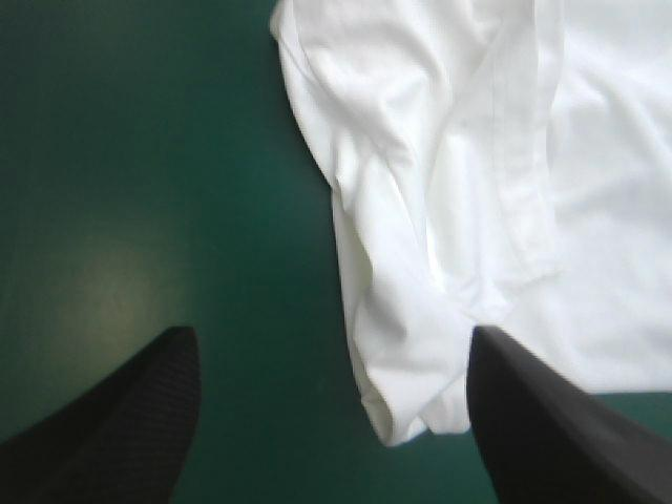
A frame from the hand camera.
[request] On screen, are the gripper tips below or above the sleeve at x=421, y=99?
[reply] In the camera image, the gripper tips are below the sleeve at x=421, y=99.
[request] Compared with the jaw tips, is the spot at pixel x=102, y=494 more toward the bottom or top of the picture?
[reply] The spot at pixel x=102, y=494 is nearer the bottom of the picture than the jaw tips.
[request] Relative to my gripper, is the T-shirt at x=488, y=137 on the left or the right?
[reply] The T-shirt at x=488, y=137? right.
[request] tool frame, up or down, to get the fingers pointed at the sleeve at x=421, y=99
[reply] It's up in the gripper's frame.
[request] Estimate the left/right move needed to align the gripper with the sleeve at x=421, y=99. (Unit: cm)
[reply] From here, 5.1 centimeters to the right.
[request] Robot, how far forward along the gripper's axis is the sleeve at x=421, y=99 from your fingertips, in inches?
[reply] About 7.8 inches along the axis.
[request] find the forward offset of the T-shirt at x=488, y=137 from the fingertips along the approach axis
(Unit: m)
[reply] Around 0.180 meters forward.
